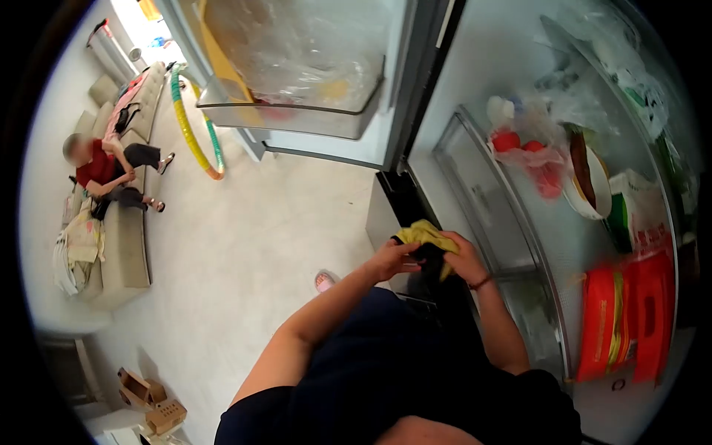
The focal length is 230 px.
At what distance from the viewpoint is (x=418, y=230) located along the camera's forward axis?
0.494m

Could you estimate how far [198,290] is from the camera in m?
1.253

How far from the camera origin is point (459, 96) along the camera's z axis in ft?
1.184

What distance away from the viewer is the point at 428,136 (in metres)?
0.495

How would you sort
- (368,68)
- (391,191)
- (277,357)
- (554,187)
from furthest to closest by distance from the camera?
(391,191), (554,187), (277,357), (368,68)

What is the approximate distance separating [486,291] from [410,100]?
0.383m

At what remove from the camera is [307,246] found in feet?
4.638

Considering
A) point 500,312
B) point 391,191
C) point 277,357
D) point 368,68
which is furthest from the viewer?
point 391,191

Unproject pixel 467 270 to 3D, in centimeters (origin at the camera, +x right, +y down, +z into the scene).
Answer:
(20.1, 9.4, 41.3)

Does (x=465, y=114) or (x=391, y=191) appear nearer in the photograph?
(x=465, y=114)

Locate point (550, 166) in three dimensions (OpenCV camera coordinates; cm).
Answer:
(31.8, -9.8, 29.1)

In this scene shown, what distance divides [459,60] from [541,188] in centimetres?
26.6

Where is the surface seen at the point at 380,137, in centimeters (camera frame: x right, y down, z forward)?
(3.1, -18.5, 47.1)

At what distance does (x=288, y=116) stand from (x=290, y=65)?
0.076 metres

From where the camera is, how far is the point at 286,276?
135.8cm

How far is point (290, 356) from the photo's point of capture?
253 millimetres

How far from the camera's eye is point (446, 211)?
569mm

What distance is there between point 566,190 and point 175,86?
4.942 ft

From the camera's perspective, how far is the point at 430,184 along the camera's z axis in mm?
589

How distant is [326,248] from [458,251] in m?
1.093

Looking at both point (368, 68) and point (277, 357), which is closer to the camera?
point (368, 68)

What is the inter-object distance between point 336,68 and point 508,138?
12.34 inches
